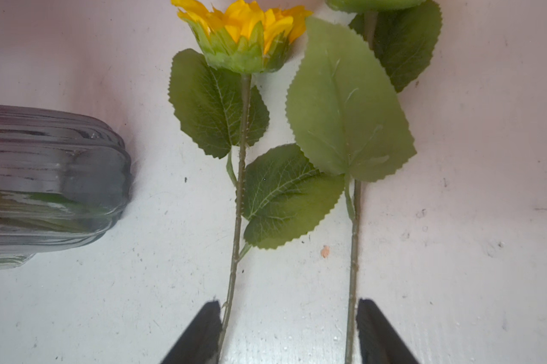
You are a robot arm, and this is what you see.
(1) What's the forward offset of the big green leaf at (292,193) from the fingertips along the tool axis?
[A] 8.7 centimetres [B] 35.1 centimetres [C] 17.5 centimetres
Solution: A
